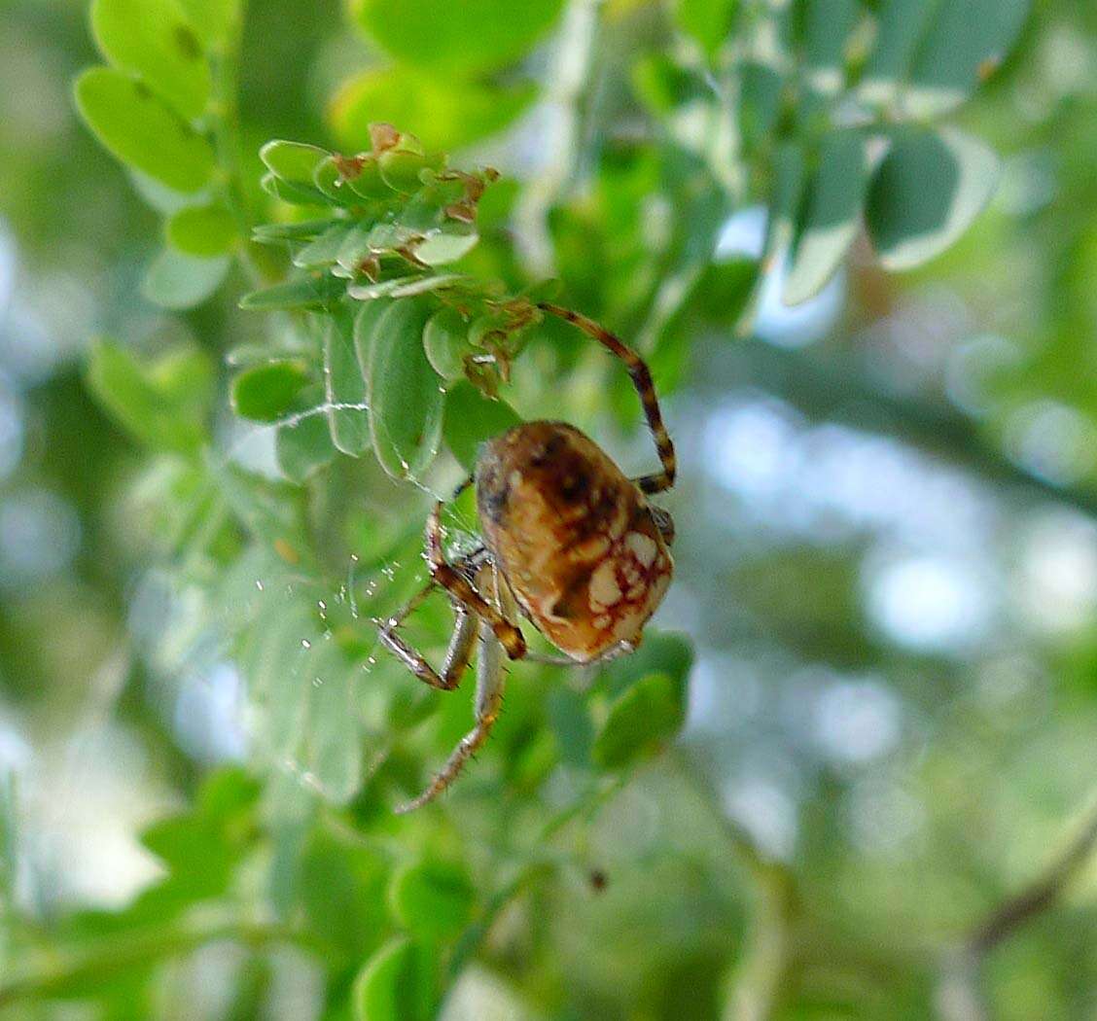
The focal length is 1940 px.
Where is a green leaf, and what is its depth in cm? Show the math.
Location: (423, 108)
Opposite edges: (332, 108), (527, 108)
Span in the image = 527 - 332 = 195 px
Real span: about 1.2 cm
Distance = focal length * real span / span in the image = 1940 * 1.2 / 195 = 11.9 cm
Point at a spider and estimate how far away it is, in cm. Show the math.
Location: (547, 556)
Opposite edges: (406, 811), (648, 371)
Span in the image = sqrt((648 - 406)^2 + (811 - 371)^2) = 502 px
Real span: about 2.5 cm
Distance = focal length * real span / span in the image = 1940 * 2.5 / 502 = 9.7 cm
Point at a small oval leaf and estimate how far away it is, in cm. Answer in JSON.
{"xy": [404, 391], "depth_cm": 8.1}
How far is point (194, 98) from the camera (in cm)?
9.4
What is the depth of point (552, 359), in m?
0.107
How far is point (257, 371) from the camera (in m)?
0.087
